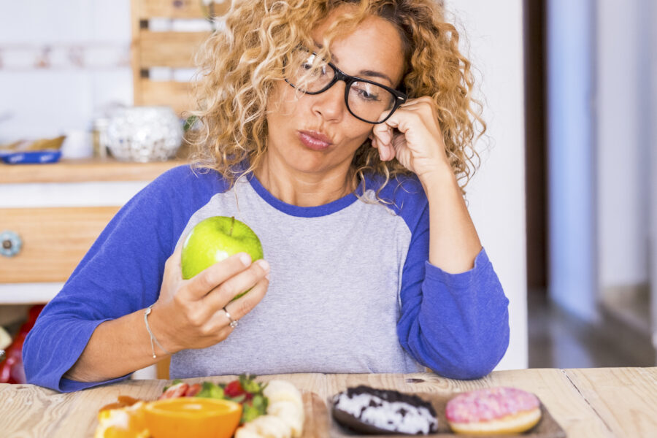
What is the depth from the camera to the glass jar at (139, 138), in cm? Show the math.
Edge pixels: (105, 133), (184, 133)
Real size parallel to the image plane ≈ 22.4 cm
Size in the image = 184 − 105 = 79 px
Focal length ≈ 690 px
Depth = focal length × real size ÷ size in the image = 690 × 22.4 ÷ 79 = 195.6 cm
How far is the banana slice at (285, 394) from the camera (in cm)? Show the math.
Edge pixels: (264, 394), (301, 395)
Real size parallel to the image plane ≈ 4.1 cm
Size in the image = √((301 − 264)² + (395 − 394)²) = 37 px
Depth = focal length × real size ÷ size in the image = 690 × 4.1 ÷ 37 = 76.5 cm
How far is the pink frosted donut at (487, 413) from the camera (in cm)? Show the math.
Edge pixels: (445, 414), (541, 410)
Real size parallel to the image plane ≈ 10.1 cm
Size in the image = √((541 − 445)² + (414 − 410)²) = 96 px
Depth = focal length × real size ÷ size in the image = 690 × 10.1 ÷ 96 = 72.6 cm
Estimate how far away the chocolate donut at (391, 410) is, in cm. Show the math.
Edge pixels: (331, 407), (437, 414)
Real size parallel to the image plane ≈ 10.8 cm
Size in the image = √((437 − 331)² + (414 − 407)²) = 106 px
Depth = focal length × real size ÷ size in the image = 690 × 10.8 ÷ 106 = 70.3 cm
